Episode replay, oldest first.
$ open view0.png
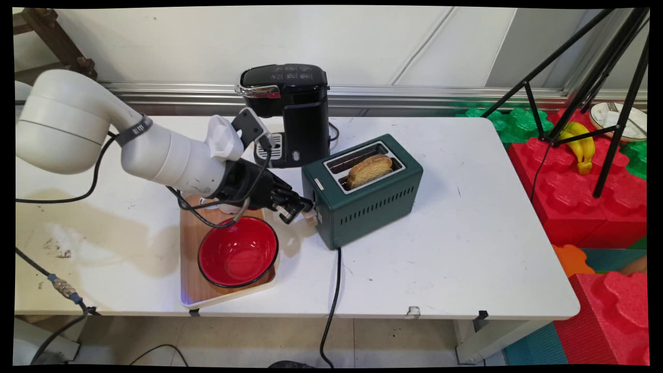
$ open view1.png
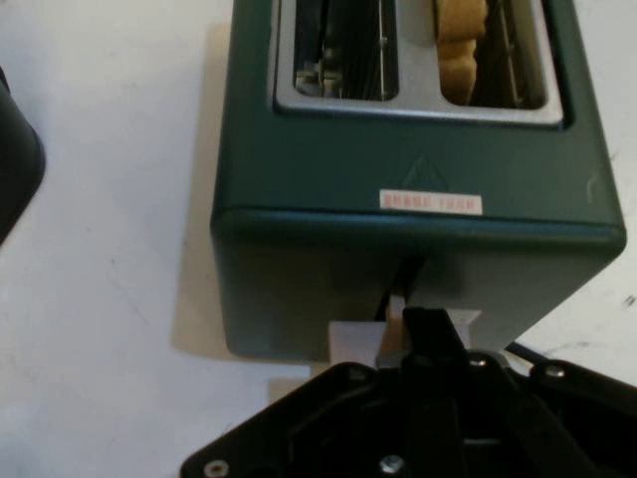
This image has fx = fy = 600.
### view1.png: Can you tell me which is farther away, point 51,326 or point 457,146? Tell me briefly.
Point 51,326 sits farther back.

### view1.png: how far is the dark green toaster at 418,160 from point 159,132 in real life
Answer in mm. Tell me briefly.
About 229 millimeters, straight-line.

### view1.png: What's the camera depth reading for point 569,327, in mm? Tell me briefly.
Somewhere near 332 millimeters.

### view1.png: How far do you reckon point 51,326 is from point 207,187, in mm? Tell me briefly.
112 millimeters

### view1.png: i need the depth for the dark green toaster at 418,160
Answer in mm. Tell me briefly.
It's 183 millimeters away.

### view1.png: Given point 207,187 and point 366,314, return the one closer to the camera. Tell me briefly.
Point 366,314, by the look of it.

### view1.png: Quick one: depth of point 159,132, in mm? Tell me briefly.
369 millimeters.

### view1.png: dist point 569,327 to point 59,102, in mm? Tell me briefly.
About 327 millimeters.

